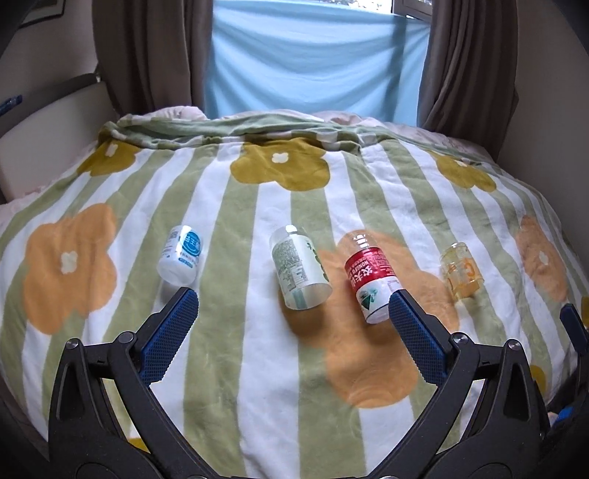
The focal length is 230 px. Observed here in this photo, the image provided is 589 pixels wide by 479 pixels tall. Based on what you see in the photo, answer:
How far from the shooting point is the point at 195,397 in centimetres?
18.6

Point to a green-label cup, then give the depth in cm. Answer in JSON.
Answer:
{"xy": [299, 272], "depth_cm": 27.0}

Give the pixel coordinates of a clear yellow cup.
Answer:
[462,271]

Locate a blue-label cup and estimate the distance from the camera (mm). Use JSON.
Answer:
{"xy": [181, 255], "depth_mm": 287}

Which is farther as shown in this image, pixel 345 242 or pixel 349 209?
pixel 349 209

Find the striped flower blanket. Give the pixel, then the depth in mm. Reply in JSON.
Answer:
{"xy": [236, 354], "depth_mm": 238}

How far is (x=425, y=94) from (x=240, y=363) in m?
1.241

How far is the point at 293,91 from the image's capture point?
0.950m

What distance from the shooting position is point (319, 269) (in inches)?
10.99

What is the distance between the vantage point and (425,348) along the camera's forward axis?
0.228ft

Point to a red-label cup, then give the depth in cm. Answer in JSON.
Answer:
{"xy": [370, 280], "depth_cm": 27.2}

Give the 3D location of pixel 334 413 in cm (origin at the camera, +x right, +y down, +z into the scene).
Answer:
(4.6, 21.1, 18.9)

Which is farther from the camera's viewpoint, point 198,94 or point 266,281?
point 198,94

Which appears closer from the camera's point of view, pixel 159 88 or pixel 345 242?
pixel 345 242

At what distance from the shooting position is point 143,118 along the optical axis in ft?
1.820

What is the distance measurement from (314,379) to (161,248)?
0.316m

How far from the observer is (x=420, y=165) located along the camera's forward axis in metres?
0.535

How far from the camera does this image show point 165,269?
0.282m

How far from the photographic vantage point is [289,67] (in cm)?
86.9

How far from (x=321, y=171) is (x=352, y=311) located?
346 millimetres

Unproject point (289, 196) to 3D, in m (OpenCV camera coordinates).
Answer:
(-0.009, -0.062, 0.463)

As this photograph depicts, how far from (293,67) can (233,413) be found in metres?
1.170
